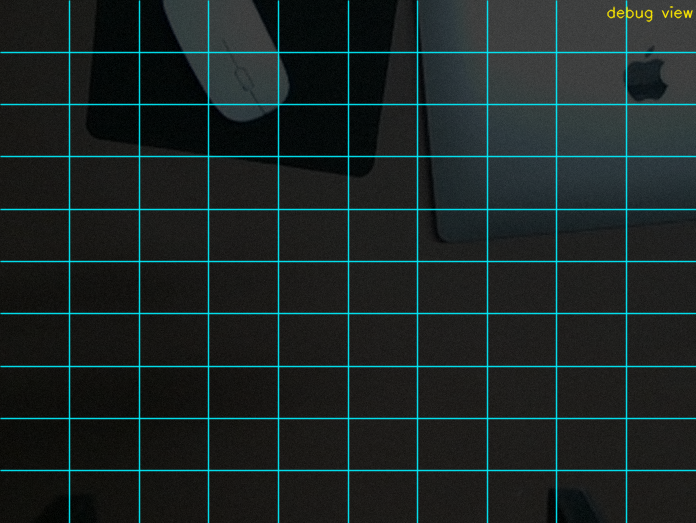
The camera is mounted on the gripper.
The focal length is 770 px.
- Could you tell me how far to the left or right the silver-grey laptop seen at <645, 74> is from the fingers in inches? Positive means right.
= 7.8
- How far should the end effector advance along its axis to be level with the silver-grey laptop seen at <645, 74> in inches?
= 14.9
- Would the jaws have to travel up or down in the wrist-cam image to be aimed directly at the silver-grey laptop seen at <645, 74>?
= up
